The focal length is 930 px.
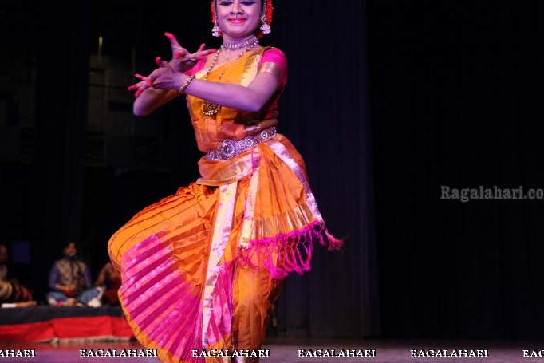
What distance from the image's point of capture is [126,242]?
3.11 meters

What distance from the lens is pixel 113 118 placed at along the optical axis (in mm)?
11590

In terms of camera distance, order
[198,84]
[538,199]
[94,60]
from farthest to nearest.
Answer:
1. [94,60]
2. [538,199]
3. [198,84]

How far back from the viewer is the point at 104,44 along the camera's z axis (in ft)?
38.3

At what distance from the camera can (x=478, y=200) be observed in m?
9.15

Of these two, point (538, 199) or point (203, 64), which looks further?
point (538, 199)

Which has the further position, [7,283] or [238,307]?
[7,283]

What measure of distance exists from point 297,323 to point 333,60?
277 cm

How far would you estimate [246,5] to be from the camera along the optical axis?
3.28 meters

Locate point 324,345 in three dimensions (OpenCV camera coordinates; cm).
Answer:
(46, 145, 822)

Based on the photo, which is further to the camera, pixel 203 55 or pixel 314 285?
pixel 314 285

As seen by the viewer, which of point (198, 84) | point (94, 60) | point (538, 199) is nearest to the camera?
point (198, 84)

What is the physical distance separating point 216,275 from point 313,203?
0.41 m

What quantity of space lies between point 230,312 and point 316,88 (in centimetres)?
684

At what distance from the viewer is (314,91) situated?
9.68 m

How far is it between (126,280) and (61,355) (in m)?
3.73

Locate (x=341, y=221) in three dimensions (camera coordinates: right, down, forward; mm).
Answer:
(711, 406, 9507)

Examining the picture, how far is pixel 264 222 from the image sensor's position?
3.07 metres

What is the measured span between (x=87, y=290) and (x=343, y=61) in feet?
11.5

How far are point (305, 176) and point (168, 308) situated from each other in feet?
2.11

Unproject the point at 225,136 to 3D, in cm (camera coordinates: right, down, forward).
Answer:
(-16, -15, 320)

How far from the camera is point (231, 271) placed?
10.1 feet

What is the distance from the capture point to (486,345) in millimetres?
7982
